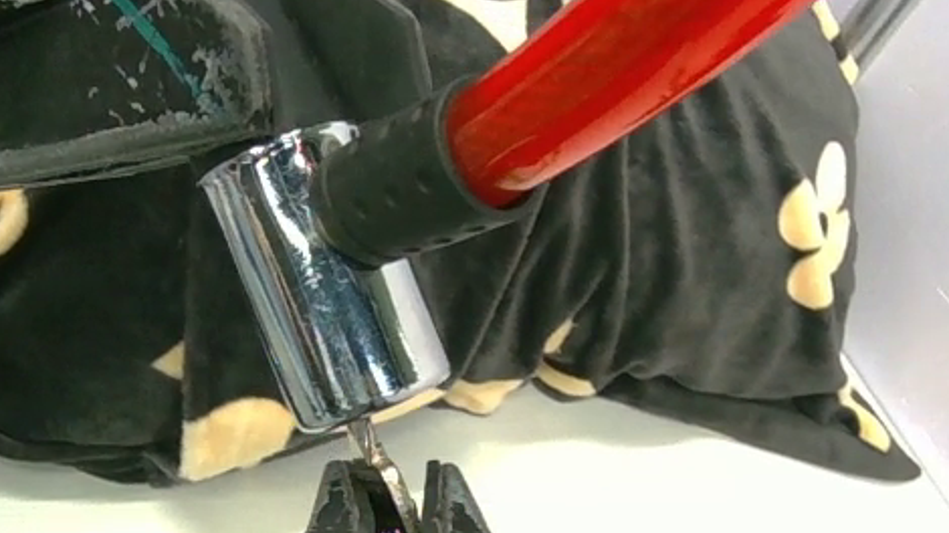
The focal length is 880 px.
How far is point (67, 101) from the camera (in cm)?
12.5
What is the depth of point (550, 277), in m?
0.48
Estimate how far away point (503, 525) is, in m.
0.54
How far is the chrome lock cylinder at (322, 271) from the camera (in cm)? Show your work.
Physical span ≈ 3.9 cm
Endpoints: (273, 140), (375, 410)
Apparent span = √((375 - 273)² + (410 - 140)²) = 289 px
Depth = focal length · physical span / apparent span = 880 · 3.9 / 289 = 11.9 cm
